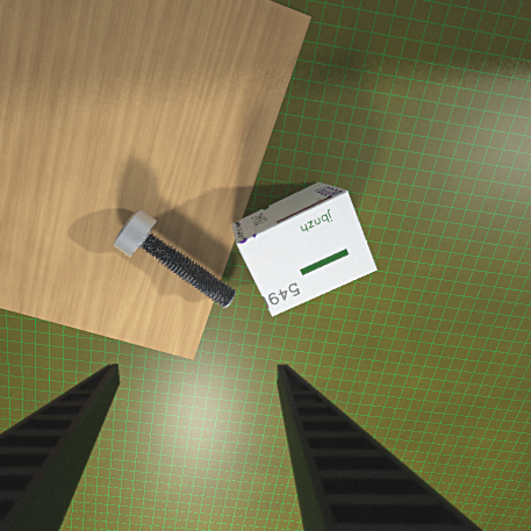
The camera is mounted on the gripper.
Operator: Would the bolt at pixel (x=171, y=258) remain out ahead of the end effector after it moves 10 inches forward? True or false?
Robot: False.
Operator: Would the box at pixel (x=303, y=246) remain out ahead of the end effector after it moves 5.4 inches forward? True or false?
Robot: False.
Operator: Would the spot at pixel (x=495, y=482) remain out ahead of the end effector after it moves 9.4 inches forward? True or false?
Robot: False.
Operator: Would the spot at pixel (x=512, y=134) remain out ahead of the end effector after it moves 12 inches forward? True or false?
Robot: False.
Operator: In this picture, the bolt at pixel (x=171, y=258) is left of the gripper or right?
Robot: Left.
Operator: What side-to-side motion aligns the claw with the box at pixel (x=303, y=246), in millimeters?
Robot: Right: 52 millimeters.
